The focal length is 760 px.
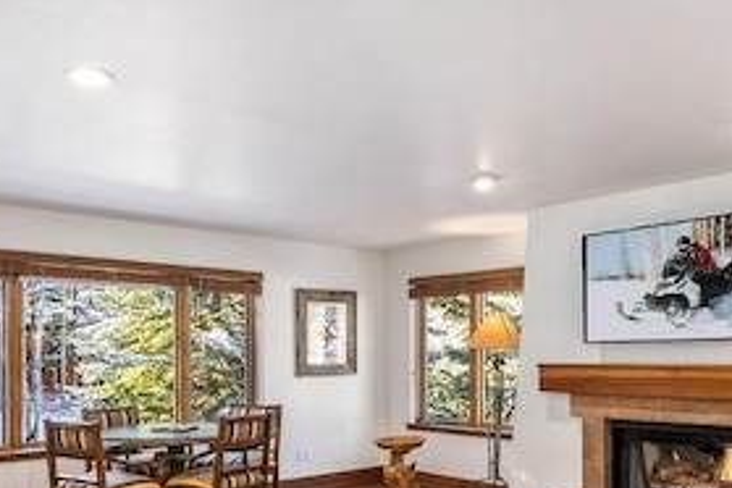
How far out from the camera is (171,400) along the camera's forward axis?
5.97 m

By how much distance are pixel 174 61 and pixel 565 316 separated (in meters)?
3.27

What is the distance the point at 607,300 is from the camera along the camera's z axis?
484cm

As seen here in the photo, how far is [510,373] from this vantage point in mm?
6521

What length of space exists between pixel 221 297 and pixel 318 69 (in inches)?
150

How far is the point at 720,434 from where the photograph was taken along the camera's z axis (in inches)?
172

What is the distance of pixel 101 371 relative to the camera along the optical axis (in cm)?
563

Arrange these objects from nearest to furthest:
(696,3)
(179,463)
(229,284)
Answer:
(696,3), (179,463), (229,284)

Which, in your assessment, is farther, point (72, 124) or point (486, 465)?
point (486, 465)

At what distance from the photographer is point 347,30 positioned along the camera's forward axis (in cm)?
256

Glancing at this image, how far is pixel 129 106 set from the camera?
3.28m

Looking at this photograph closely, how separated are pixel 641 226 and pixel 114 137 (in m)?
3.10

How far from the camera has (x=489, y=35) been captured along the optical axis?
103 inches

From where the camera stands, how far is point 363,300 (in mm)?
7410

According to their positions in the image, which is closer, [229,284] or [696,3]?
[696,3]

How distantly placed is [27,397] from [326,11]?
4001 millimetres

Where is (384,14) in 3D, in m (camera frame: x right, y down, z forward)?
(0.05, -0.67, 2.45)

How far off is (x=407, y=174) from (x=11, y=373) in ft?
10.1

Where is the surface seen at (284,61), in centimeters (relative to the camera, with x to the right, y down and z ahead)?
(-29, -62, 282)

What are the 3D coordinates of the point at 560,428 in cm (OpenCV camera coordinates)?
(132, 127, 503)

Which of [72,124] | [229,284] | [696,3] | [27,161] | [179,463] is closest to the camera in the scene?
[696,3]

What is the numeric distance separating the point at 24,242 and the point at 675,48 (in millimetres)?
4336

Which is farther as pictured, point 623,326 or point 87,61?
point 623,326
